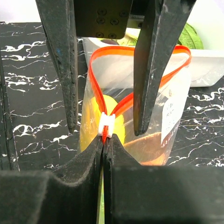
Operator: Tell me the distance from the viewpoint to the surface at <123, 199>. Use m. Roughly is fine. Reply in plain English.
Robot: Seen from the camera, the surface at <123, 199> lies at a depth of 0.03 m.
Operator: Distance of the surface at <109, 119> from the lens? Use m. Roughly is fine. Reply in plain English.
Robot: In this image, the depth of the surface at <109, 119> is roughly 0.13 m.
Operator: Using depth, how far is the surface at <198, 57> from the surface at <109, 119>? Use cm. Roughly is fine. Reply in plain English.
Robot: The 3D distance between the surface at <198, 57> and the surface at <109, 119> comes to 39 cm.
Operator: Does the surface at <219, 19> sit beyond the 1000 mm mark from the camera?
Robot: nope
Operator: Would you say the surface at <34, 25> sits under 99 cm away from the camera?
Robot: yep
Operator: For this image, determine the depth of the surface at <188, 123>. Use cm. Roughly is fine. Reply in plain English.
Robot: The surface at <188, 123> lies at roughly 49 cm from the camera.
